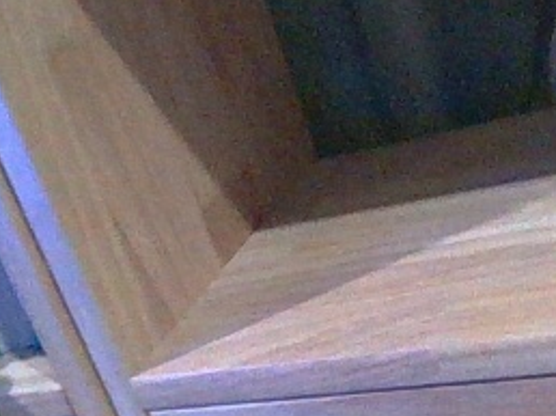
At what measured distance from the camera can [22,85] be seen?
39.2 cm

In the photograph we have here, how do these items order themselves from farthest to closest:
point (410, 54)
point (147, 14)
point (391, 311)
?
point (410, 54) → point (147, 14) → point (391, 311)

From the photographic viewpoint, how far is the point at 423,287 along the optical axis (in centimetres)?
41.3

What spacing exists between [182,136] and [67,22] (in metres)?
0.111

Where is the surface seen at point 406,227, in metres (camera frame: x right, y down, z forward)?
(0.075, 0.012, 0.504)

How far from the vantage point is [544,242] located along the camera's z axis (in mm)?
416

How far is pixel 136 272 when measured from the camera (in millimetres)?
444

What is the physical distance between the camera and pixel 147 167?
47.4 cm

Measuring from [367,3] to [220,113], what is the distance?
0.205 meters

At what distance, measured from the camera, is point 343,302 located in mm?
427

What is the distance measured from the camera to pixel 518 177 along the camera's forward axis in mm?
526

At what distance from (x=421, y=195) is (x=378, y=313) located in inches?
6.72

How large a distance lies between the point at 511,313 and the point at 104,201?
0.204 m

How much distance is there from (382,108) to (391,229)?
0.822ft

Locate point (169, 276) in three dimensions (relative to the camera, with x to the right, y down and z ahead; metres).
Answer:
(-0.060, 0.038, 0.473)

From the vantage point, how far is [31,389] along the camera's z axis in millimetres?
449

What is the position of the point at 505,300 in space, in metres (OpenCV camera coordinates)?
(0.098, 0.040, 0.371)

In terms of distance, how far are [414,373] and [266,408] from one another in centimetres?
7.7

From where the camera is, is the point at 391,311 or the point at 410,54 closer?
the point at 391,311

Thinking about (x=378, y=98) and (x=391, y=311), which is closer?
(x=391, y=311)

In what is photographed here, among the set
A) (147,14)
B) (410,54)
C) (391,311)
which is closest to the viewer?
(391,311)

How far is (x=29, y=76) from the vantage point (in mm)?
396

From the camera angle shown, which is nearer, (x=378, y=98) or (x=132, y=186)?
(x=132, y=186)
